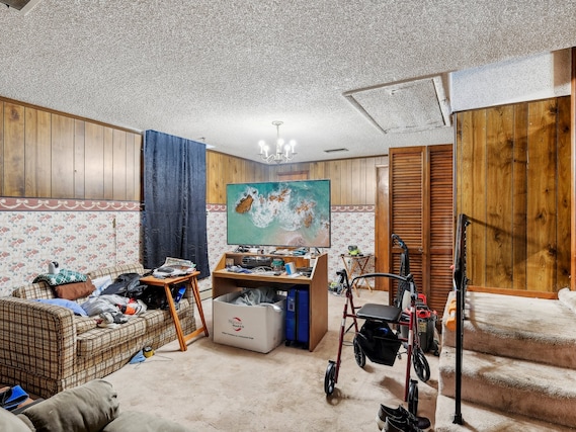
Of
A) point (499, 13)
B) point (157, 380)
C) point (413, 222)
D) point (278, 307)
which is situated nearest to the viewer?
point (499, 13)

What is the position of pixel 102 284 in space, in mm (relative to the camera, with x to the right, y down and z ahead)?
(-1859, 691, 3181)

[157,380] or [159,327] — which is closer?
[157,380]

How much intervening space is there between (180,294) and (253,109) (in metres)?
2.05

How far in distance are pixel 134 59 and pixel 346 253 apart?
15.1 feet

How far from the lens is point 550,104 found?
102 inches

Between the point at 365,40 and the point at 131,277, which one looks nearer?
the point at 365,40

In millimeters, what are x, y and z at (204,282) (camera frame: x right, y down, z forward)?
(-1268, 1019, 4856)

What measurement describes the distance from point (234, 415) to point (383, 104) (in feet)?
9.20

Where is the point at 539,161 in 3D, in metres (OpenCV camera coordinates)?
(2.04, -0.44, 2.63)

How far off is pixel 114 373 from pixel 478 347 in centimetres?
273

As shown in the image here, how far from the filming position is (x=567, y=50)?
94.9 inches

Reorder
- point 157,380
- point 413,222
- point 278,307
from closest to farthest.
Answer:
point 157,380 < point 278,307 < point 413,222

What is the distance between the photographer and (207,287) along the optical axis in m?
4.89

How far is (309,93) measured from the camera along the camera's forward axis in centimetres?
272

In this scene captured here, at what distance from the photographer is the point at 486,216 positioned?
2804 mm

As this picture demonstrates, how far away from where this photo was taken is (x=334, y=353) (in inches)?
117

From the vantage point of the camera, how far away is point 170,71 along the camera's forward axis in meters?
2.28

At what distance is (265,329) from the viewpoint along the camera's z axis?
9.65 ft

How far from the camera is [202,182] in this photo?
4720 millimetres

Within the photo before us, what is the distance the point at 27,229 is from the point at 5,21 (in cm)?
192

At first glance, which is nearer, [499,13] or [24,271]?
[499,13]

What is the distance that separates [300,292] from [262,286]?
59cm
